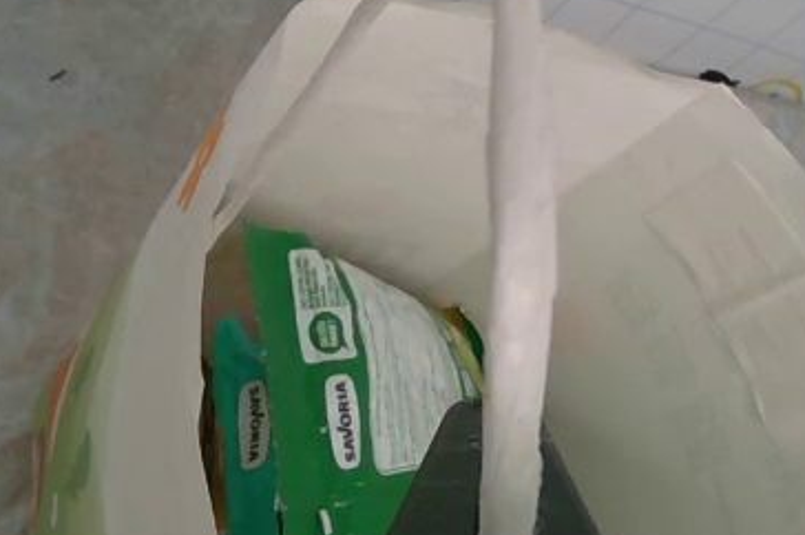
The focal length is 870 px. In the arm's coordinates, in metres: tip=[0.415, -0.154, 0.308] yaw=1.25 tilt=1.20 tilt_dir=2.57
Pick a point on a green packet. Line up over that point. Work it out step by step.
Green packet: at (366, 365)
Where the gripper would land: below the image
Gap right in the image ≈ 0.033 m
Gap up in the image ≈ 0.058 m
Image right, in the arm's axes = (cos(yaw), sin(yaw)) = (cos(1.25), sin(1.25)) = (0.315, 0.949)
Image up, in the arm's axes = (-sin(yaw), cos(yaw)) = (-0.949, 0.315)
Move = gap right × image right + gap up × image up = 0.033 × (0.315, 0.949) + 0.058 × (-0.949, 0.315) = (-0.045, 0.050) m
Target = tip + move = (0.415, -0.154) + (-0.045, 0.050) = (0.370, -0.104) m
Length of the move = √((-0.045)² + 0.050²) = 0.067 m
Lined up to begin with (within 0.02 m)? 0.067 ≥ 0.02, so no
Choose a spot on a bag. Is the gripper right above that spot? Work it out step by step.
Bag: at (770, 463)
Where the gripper would land: below the image
Gap right in the image ≈ 0.152 m
Gap up in the image ≈ 0.046 m
Image right, in the arm's axes = (cos(yaw), sin(yaw)) = (cos(1.25), sin(1.25)) = (0.315, 0.949)
Image up, in the arm's axes = (-sin(yaw), cos(yaw)) = (-0.949, 0.315)
Move = gap right × image right + gap up × image up = 0.152 × (0.315, 0.949) + 0.046 × (-0.949, 0.315) = (0.004, 0.159) m
Target = tip + move = (0.415, -0.154) + (0.004, 0.159) = (0.419, 0.005) m
Length of the move = √(0.004² + 0.159²) = 0.159 m
Lined up (within 0.02 m)? 0.159 ≥ 0.02, so no
